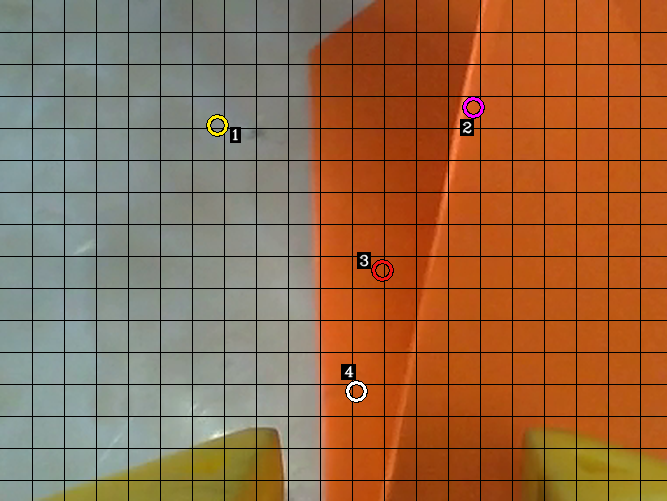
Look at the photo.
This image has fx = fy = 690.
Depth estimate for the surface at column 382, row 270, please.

148 mm.

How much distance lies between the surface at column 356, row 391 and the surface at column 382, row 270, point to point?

26 mm.

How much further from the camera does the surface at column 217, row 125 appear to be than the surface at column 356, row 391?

23 mm.

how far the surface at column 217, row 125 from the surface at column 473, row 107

87 mm.

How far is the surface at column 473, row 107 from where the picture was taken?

88 mm.

